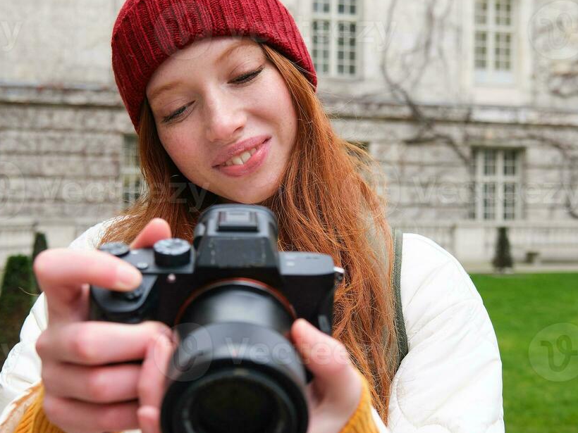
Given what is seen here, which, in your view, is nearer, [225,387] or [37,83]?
[225,387]

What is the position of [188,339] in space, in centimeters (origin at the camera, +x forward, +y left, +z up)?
(82, 14, -17)

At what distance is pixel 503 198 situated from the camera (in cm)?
1756

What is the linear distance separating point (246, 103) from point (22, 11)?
46.5 ft

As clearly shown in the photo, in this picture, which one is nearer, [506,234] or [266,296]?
[266,296]

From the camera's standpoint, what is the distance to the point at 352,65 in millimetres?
16620

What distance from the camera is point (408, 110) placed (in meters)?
16.5

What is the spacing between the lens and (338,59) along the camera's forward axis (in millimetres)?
16552

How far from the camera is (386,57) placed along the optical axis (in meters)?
16.4

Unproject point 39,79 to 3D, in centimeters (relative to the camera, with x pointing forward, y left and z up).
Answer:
(1375, 585, 322)

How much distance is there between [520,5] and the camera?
686 inches

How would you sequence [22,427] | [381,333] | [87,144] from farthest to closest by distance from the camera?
[87,144]
[381,333]
[22,427]

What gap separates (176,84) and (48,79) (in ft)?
45.0

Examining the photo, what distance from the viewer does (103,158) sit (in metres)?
14.2

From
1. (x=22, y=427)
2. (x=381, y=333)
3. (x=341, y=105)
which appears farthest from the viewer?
(x=341, y=105)

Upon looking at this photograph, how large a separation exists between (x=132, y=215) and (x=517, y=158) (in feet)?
57.1

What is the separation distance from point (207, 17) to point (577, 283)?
37.6 ft

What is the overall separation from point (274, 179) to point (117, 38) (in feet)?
1.85

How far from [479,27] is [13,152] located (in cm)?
1280

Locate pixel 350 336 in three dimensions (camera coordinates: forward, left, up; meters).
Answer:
(1.37, -0.13, -0.26)

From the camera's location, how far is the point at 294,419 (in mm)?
818

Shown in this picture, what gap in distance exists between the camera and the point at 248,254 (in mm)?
930

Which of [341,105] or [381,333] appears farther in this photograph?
[341,105]
